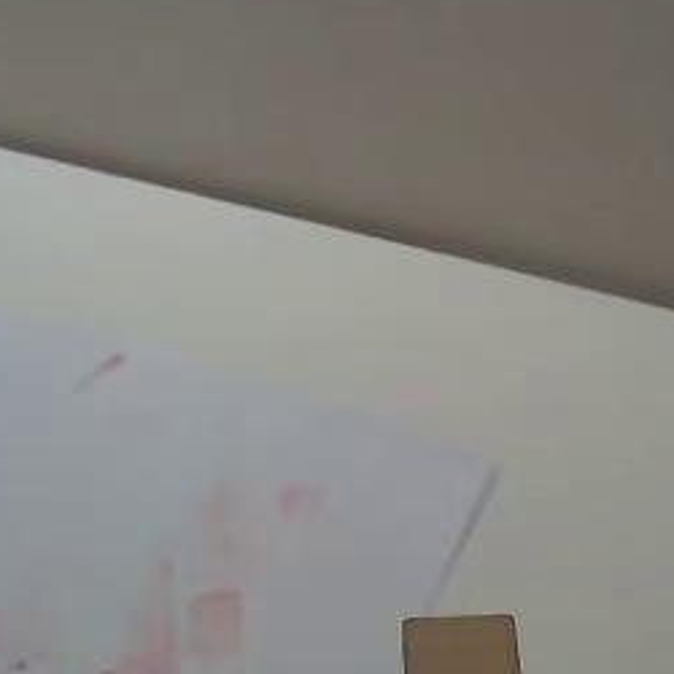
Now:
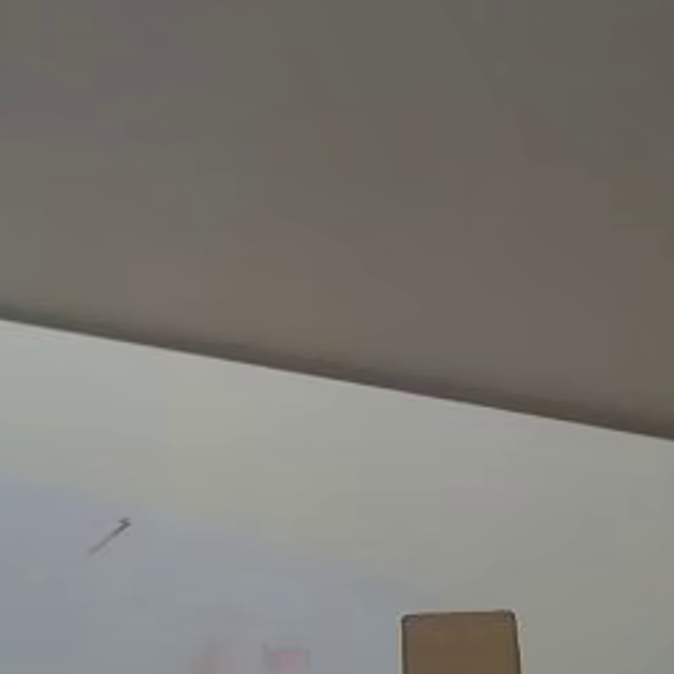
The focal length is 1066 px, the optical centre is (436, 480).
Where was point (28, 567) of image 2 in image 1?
[12, 398]
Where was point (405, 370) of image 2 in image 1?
[421, 224]
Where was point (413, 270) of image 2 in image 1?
[444, 110]
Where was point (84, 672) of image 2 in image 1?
[82, 509]
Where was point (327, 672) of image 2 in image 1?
[351, 523]
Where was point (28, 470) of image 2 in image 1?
[8, 298]
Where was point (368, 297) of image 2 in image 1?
[389, 138]
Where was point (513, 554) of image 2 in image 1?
[543, 415]
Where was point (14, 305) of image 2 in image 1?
out of view
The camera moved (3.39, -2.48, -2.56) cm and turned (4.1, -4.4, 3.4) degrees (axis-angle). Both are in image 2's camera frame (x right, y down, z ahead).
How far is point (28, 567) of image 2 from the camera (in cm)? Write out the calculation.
Same point in image 1: (12, 398)
Lens distortion: small
With the camera's turn undone = (12, 398) rotated by (-4.1, 4.4, -3.4) degrees = (103, 498)
Disparity in x = 103 - 28 = 75 px
Pixels from centre = 103 - 436 = -333 px
Depth = (focal length * move right - pixels from centre * move ahead) / disparity = (1066 * 3.39 - (-333) * (-2.56)) / 75 = (3613.74 - 852.48) / 75 = 2761.26 / 75 = 36.8 cm
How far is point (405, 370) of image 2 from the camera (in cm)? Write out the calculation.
Same point in image 1: (421, 224)
Lens distortion: small
With the camera's turn undone = (421, 224) rotated by (-4.1, 4.4, -3.4) degrees = (490, 302)
Disparity in x = 490 - 405 = 85 px
Pixels from centre = 490 - 436 = 54 px
Depth = (focal length * move right - pixels from centre * move ahead) / disparity = (1066 * 3.39 - 54 * (-2.56)) / 85 = (3613.74 - (-138.24)) / 85 = 3751.98 / 85 = 44.1 cm
